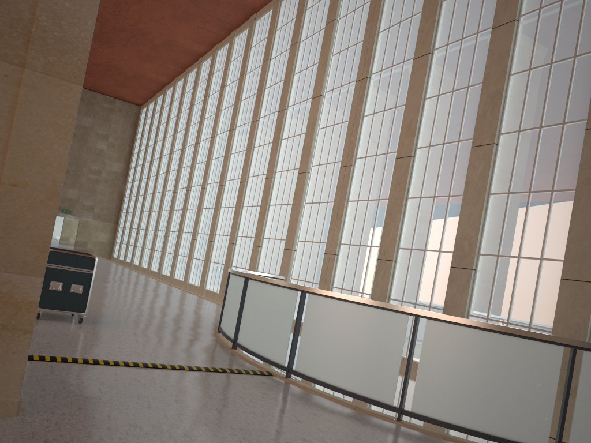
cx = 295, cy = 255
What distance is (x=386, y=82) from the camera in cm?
1892

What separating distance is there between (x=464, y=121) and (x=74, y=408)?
527 inches

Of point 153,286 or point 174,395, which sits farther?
point 153,286

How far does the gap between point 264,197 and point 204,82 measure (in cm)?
1745

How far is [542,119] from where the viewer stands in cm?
1295

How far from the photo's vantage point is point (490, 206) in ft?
45.6

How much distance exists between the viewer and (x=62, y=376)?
6988 millimetres

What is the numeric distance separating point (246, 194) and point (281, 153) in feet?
12.7

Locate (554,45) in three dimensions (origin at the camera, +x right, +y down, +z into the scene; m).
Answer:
(6.60, -5.33, 13.02)

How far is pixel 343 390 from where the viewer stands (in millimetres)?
8511

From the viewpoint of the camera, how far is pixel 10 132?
16.9 ft

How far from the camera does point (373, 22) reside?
20115mm

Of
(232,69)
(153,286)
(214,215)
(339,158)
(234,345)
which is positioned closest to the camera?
(234,345)

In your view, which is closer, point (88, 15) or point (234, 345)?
point (88, 15)

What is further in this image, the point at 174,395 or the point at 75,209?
the point at 75,209

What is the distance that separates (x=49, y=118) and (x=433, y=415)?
6.43 m

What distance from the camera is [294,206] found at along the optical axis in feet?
75.4

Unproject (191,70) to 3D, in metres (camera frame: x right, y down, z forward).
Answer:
(-8.63, -15.32, 42.30)

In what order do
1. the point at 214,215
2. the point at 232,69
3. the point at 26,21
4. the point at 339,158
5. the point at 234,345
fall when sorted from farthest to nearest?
the point at 232,69
the point at 214,215
the point at 339,158
the point at 234,345
the point at 26,21

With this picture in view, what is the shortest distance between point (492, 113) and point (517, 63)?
4.72 ft

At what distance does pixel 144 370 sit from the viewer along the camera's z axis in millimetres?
8185

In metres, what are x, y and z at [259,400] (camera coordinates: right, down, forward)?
(-0.54, 2.18, 7.69)

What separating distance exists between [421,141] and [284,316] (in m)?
9.48
